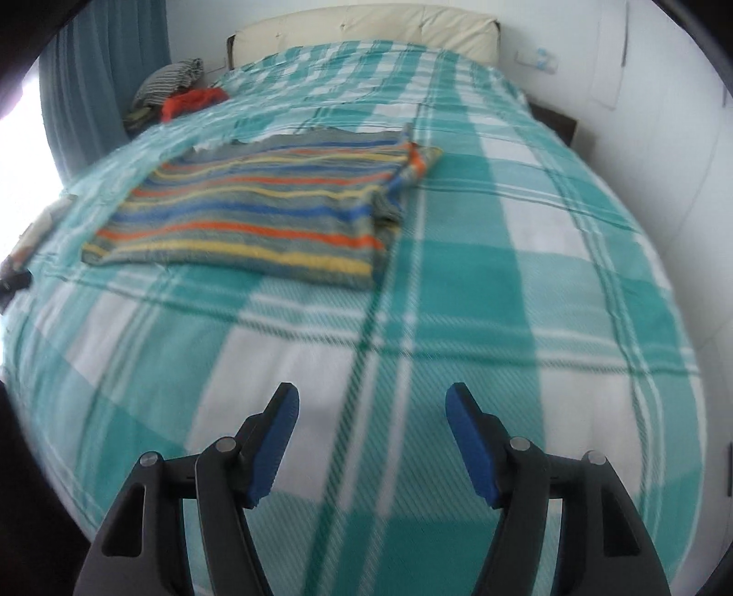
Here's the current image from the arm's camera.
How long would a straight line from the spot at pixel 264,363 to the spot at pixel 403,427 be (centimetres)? Roughly 7.7 cm.
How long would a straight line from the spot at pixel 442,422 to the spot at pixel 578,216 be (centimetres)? Roughly 24.1 cm.
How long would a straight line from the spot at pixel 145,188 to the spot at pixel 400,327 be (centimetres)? Roughly 39.6 cm.
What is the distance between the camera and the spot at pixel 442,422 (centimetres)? Roughly 12.0 cm.
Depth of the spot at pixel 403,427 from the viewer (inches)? Roughly 4.7 in.
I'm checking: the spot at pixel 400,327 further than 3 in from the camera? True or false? True.
